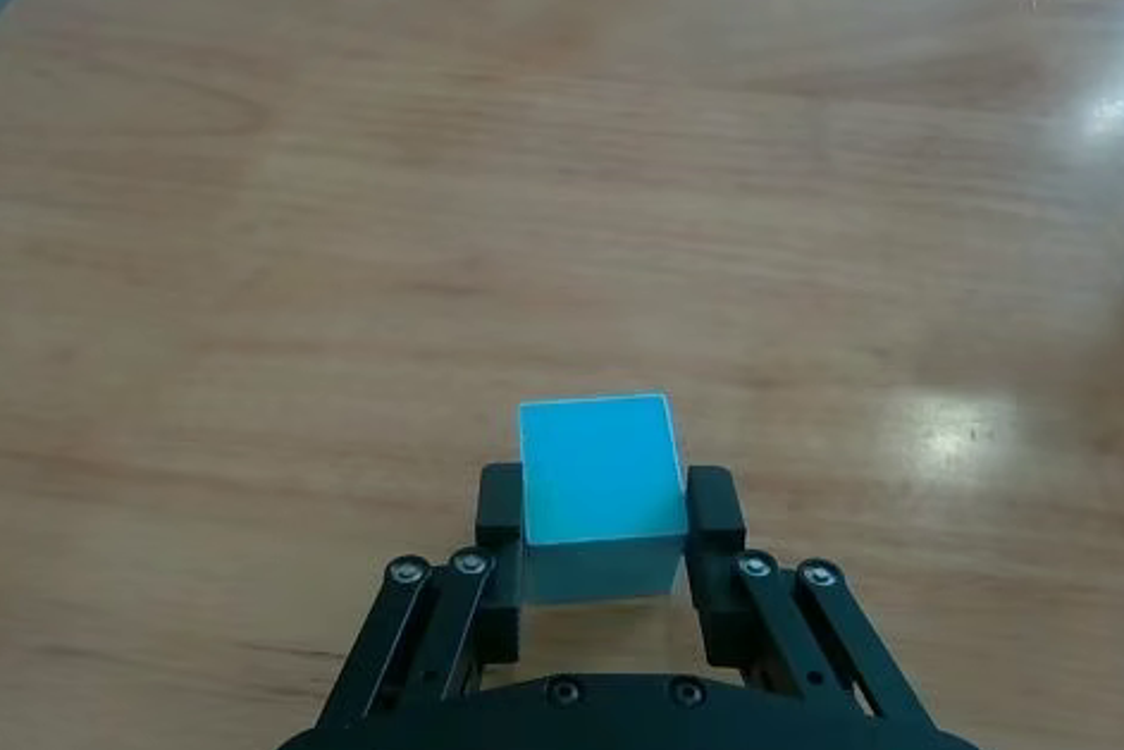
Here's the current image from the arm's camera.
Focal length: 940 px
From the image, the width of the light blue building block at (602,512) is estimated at 3 cm.
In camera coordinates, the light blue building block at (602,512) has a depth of 17 cm.
